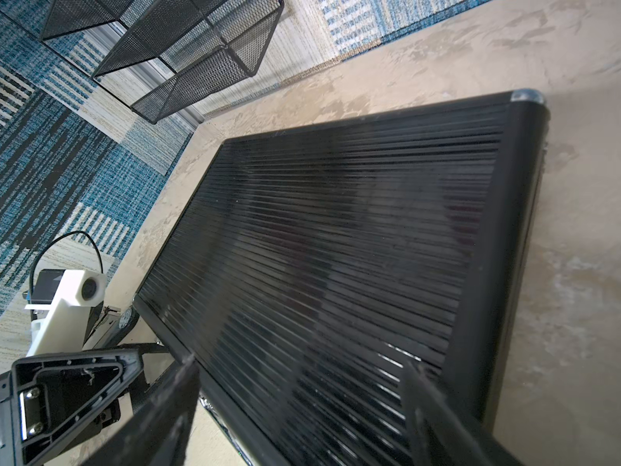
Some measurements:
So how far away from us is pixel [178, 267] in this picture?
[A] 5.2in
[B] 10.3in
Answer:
B
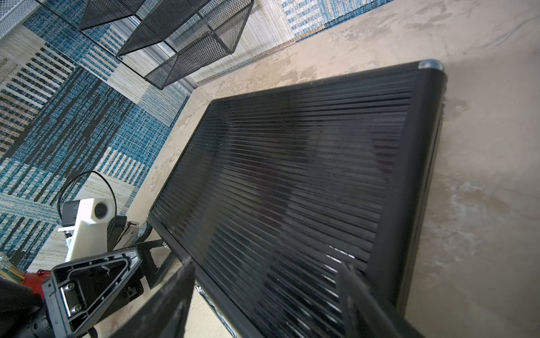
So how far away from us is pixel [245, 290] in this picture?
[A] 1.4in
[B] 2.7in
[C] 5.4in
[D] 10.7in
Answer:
C
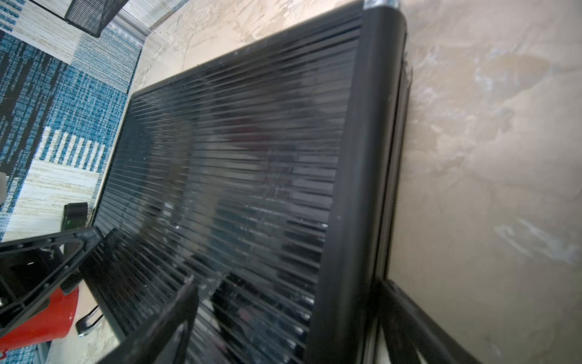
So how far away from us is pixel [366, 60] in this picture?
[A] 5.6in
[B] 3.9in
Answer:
B
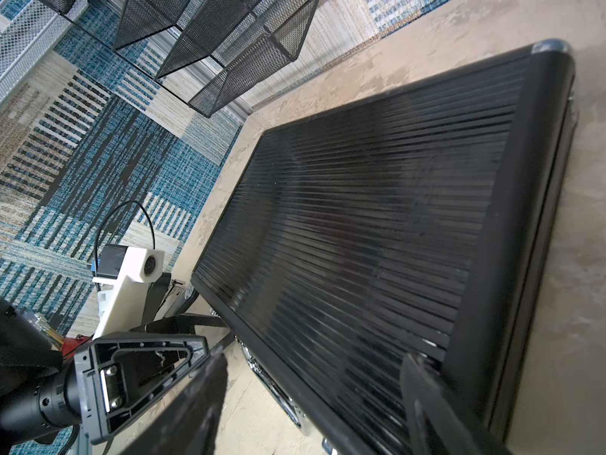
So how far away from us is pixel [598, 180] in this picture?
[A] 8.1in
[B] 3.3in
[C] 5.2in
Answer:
C
